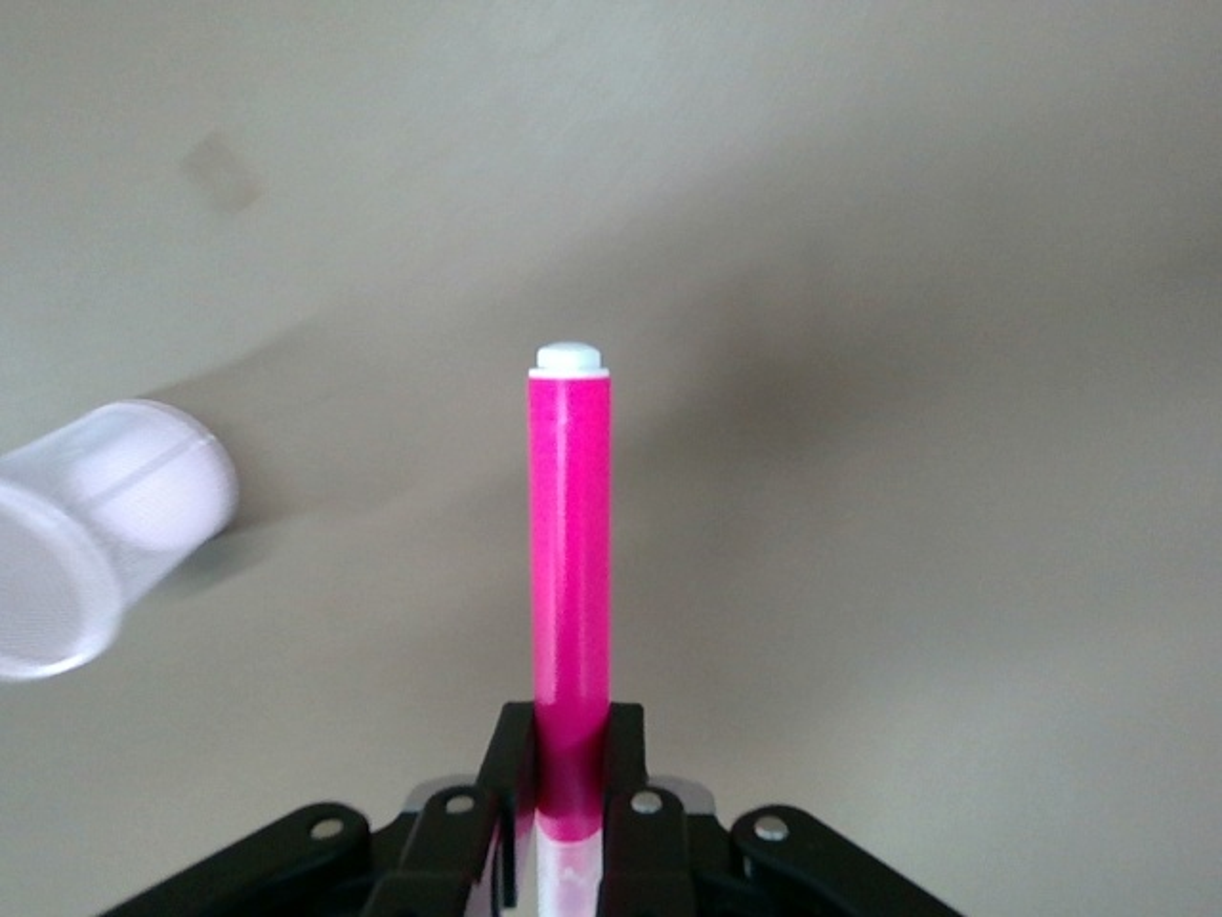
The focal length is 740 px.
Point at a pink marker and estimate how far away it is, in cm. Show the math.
Position in the image: (569, 553)
Edges: (531, 630), (610, 630)
Apparent size = 610 - 531 = 79 px
Real size ~ 1.6 cm
Distance from the camera = focal length * real size / apparent size = 740 * 1.6 / 79 = 15.0 cm
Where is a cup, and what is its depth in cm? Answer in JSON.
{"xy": [96, 537], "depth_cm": 28.4}
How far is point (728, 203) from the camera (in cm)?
30.3
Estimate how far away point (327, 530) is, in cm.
37.8
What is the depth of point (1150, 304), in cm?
31.1
